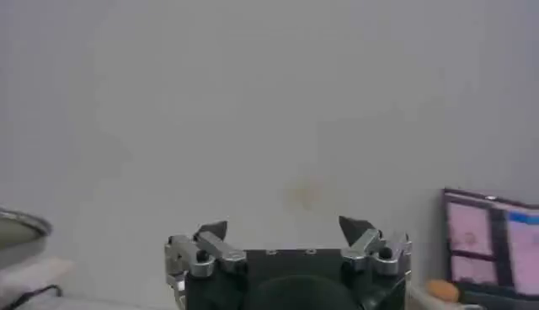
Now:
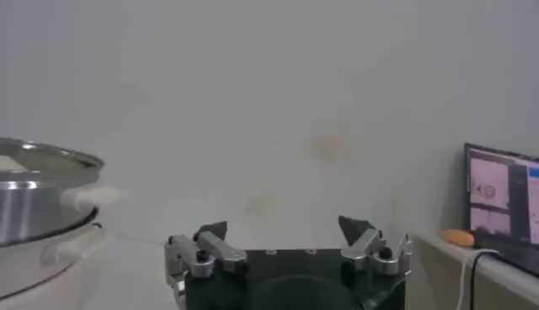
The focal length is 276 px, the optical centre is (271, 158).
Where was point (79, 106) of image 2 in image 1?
[46, 156]
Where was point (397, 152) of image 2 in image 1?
[375, 198]
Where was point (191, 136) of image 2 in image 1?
[162, 186]
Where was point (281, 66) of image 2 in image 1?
[255, 114]
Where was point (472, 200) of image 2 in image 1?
[453, 248]
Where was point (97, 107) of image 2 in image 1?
[64, 156]
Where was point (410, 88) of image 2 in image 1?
[384, 134]
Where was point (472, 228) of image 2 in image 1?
[455, 278]
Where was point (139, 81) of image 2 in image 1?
[110, 130]
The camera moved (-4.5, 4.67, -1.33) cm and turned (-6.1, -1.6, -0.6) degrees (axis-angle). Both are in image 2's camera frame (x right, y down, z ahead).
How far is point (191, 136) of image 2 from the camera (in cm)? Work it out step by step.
Same point in image 1: (162, 186)
Lens distortion: small
With the camera's turn undone = (162, 186) rotated by (6.1, 1.6, 0.6) degrees = (171, 155)
Shift in x = 171 − 191 = -20 px
Pixels from centre = 171 − 271 = -100 px
Depth = (focal length × move right − pixels from centre × move ahead) ÷ shift = (276 × (-4.5) − (-100) × (-1.33)) ÷ (-20) = (-1242 − 133) ÷ (-20) = -1375 ÷ (-20) = 68.8 cm
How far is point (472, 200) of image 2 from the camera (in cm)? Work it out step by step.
Same point in image 1: (453, 248)
Lens distortion: small
With the camera's turn undone = (453, 248) rotated by (6.1, 1.6, 0.6) degrees = (458, 220)
Shift in y = 220 − 200 = 20 px
Pixels from centre = 220 − 158 = 62 px
Depth = (focal length × move down − pixels from centre × move ahead) ÷ shift = (276 × 4.67 − 62 × (-1.33)) ÷ 20 = (1288.92 − (-82.46)) ÷ 20 = 1371.38 ÷ 20 = 68.6 cm
